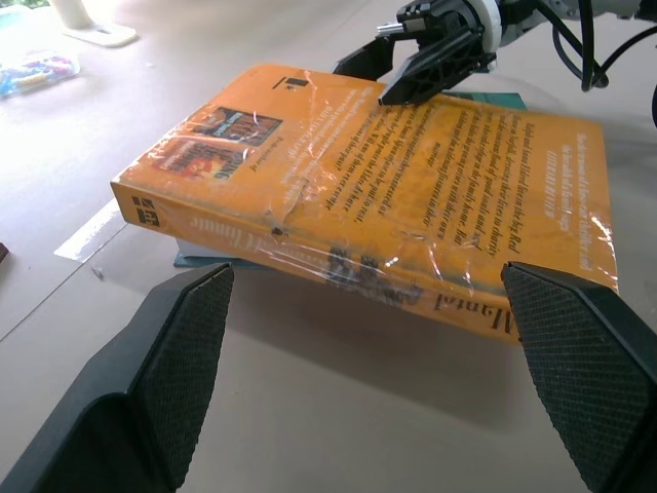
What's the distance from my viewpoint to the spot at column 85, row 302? 22.4 cm
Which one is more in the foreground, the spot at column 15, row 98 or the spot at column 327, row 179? the spot at column 327, row 179
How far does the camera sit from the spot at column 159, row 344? 6.5 cm
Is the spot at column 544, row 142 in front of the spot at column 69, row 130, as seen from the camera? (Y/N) Y
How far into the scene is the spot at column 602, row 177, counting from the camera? 21.3 cm
